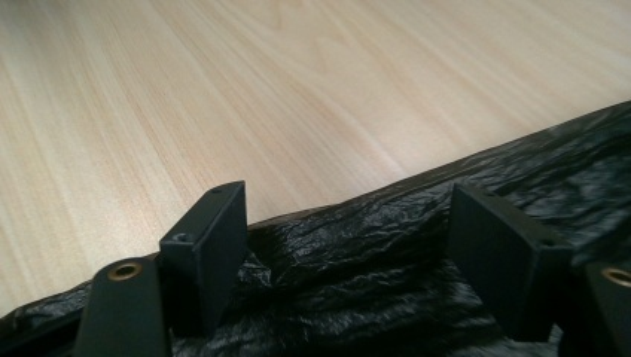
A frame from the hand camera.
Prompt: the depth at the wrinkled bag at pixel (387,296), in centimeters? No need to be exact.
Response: Close to 10 centimeters.

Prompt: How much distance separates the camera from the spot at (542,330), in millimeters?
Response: It's 67 millimeters away.

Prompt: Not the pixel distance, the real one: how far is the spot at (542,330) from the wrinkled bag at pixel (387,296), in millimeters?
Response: approx 41 millimeters

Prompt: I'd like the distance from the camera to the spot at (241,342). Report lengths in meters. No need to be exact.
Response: Somewhere near 0.09 meters.

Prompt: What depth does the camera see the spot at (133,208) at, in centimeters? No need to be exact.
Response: Looks like 13 centimeters.

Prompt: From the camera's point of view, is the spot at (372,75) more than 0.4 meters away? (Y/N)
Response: N

